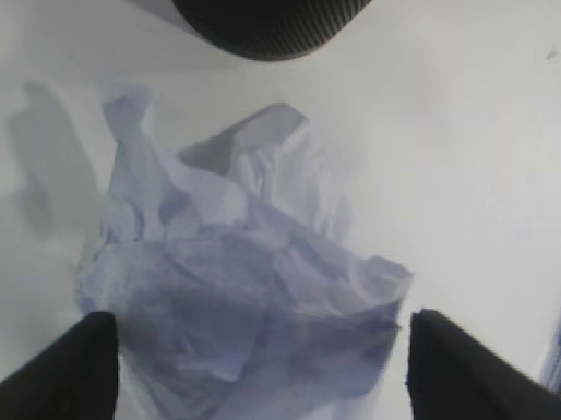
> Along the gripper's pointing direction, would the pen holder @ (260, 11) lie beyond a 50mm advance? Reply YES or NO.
YES
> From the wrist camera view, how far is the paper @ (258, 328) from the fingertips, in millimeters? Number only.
13
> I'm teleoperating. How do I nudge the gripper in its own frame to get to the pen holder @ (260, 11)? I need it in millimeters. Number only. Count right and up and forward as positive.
-1, 69, 72
